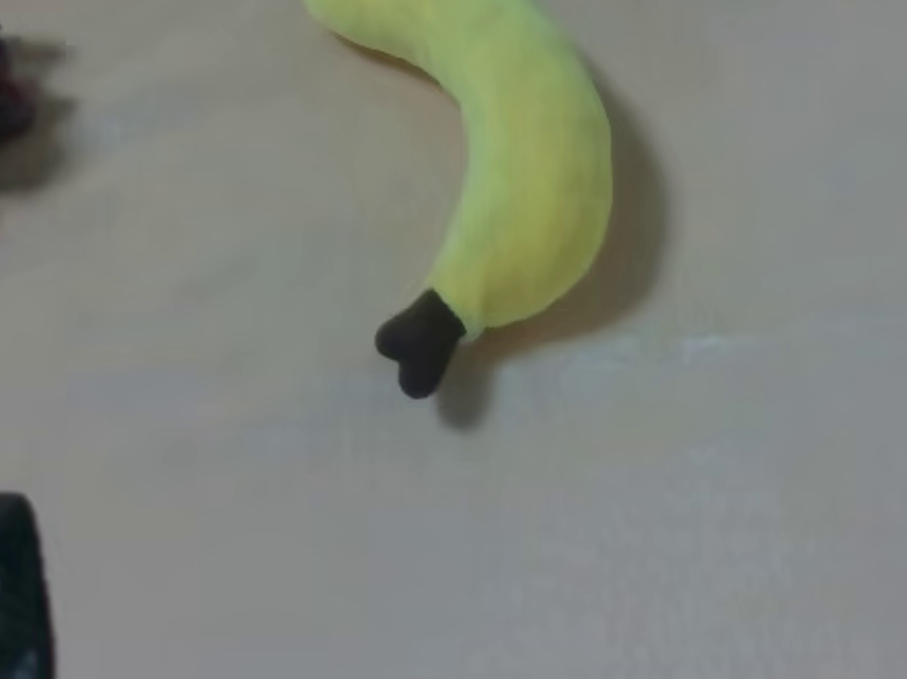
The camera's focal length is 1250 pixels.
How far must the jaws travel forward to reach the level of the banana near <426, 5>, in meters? around 0.32 meters
